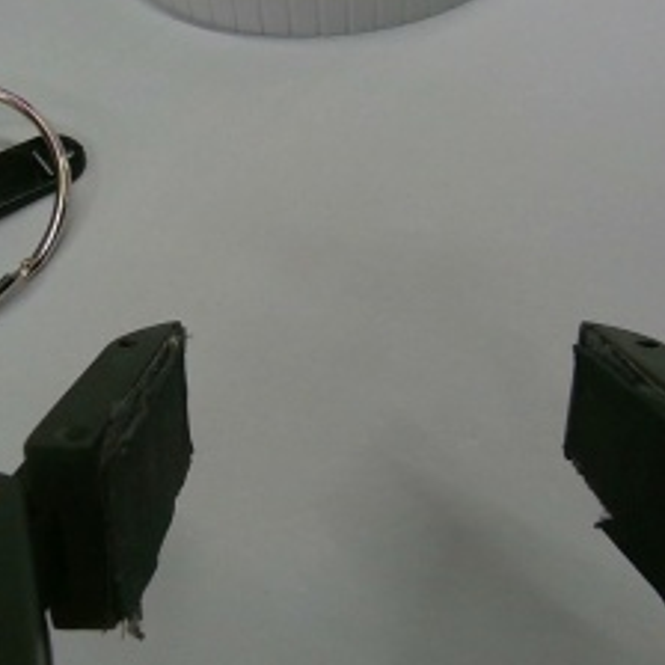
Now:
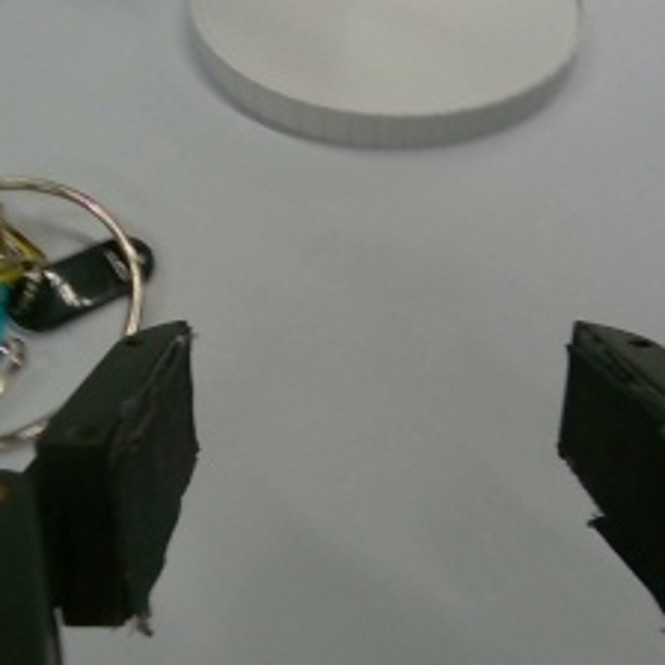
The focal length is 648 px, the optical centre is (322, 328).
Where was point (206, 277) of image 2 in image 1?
[141, 167]
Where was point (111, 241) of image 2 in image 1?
[37, 138]
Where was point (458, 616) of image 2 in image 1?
[431, 470]
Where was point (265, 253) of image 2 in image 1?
[204, 140]
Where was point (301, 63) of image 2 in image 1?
out of view
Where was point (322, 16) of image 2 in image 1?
out of view
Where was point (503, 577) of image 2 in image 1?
[479, 427]
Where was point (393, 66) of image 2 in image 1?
out of view
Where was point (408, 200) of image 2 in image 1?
[355, 79]
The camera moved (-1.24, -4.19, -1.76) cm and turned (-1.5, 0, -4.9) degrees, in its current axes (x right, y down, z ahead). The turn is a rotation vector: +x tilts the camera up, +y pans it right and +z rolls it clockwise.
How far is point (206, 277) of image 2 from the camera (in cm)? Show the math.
Match in image 1: (141, 167)
Lens distortion: small
Corrected for the turn = (141, 167) rotated by (1.5, 0, 4.9) degrees = (155, 134)
Parallax in y = 134 - 277 = -143 px
Pixels from centre = 134 - 328 = -194 px
Depth = (focal length * move down - pixels from centre * move ahead) / parallax = (648 * (-4.19) - (-194) * (-1.76)) / (-143) = (-2715.12 - 341.44) / (-143) = -3056.56 / (-143) = 21.4 cm
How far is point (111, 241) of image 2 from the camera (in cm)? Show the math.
Match in image 1: (37, 138)
Lens distortion: small
Corrected for the turn = (37, 138) rotated by (1.5, 0, 4.9) degrees = (53, 96)
Parallax in y = 96 - 241 = -145 px
Pixels from centre = 96 - 328 = -232 px
Depth = (focal length * move down - pixels from centre * move ahead) / parallax = (648 * (-4.19) - (-232) * (-1.76)) / (-145) = (-2715.12 - 408.32) / (-145) = -3123.44 / (-145) = 21.5 cm
